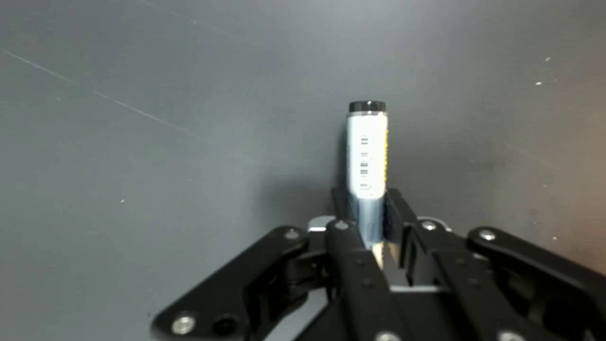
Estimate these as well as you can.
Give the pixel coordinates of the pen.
x=367, y=152
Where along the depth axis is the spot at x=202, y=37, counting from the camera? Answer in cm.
approximately 19.5 centimeters
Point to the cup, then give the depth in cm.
not found
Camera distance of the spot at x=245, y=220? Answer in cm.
approximately 20.3 centimeters
